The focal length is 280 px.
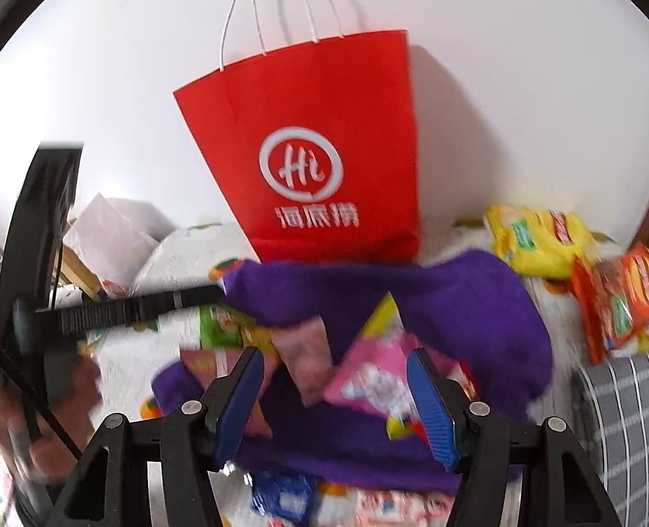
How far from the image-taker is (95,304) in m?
0.099

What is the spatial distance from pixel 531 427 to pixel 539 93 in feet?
1.216

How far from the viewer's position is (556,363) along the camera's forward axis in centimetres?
20.9

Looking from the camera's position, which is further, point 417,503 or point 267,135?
point 267,135

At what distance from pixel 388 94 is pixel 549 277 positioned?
295mm

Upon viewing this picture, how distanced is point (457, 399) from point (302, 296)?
265 mm

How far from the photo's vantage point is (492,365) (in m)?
0.211

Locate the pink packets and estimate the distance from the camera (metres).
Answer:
[376, 381], 0.192 metres

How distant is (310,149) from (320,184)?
0.135 ft

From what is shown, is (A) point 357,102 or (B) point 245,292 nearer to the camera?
(A) point 357,102

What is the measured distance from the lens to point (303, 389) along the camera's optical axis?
251 mm

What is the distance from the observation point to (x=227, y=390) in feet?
0.260

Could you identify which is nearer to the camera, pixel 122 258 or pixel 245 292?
pixel 245 292

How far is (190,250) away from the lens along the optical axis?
486 mm

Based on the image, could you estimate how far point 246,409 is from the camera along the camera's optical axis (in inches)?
3.28

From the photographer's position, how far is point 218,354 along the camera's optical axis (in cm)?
21.6

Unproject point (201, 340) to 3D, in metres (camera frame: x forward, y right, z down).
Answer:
(0.273, -0.132, 0.080)

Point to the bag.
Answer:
(312, 151)

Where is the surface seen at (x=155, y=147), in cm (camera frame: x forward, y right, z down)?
(41.4, -30.6, -21.3)
